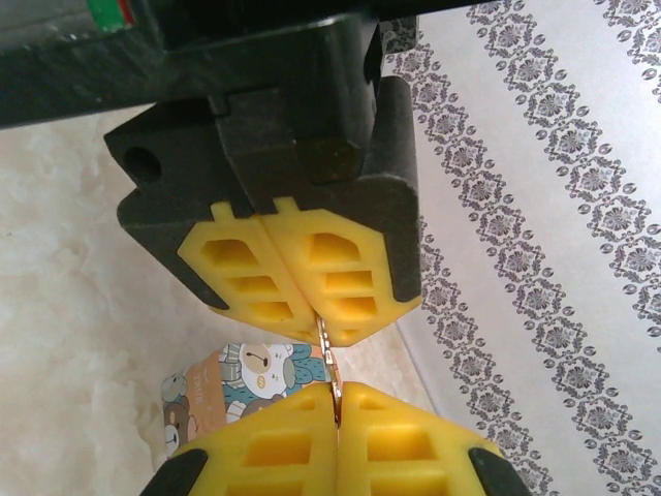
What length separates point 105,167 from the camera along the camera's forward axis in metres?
0.351

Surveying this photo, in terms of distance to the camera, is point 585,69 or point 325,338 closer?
point 325,338

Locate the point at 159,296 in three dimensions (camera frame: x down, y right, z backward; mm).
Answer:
(36, -142, -337)

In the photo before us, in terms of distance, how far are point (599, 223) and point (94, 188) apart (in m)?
0.597

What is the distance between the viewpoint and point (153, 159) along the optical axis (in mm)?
64

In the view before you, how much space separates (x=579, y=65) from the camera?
542mm

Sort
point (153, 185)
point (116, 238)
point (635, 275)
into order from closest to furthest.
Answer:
point (153, 185) → point (116, 238) → point (635, 275)

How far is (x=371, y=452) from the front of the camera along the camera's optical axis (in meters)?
0.071

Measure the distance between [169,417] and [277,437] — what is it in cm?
25.7

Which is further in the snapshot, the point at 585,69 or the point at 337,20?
the point at 585,69

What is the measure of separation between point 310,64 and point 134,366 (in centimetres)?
30.5

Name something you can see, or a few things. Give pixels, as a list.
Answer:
- key [331,365]

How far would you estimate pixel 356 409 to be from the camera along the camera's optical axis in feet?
0.254

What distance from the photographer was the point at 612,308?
21.29 inches

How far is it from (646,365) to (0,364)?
0.677m

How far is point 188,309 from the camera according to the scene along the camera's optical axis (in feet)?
1.161

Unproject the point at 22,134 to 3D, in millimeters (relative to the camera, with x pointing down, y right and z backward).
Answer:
(-89, -235, -305)

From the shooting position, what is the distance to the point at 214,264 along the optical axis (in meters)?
0.079
